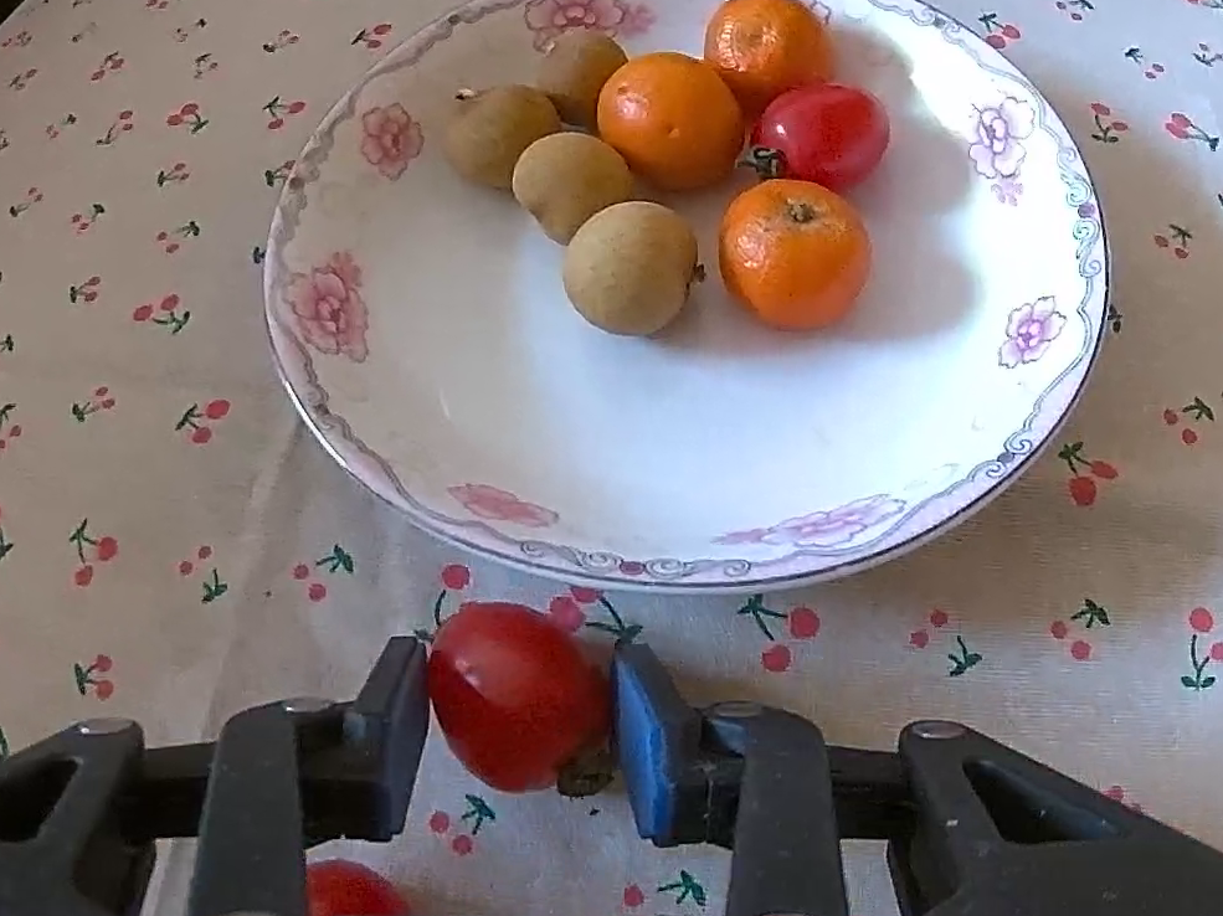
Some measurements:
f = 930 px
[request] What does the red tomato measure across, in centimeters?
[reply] Maybe 2.6 cm.
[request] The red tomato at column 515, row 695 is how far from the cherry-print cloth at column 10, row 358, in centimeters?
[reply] That's roughly 19.9 cm.
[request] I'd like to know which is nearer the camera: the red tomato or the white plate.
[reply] Pretty sure it's the red tomato.
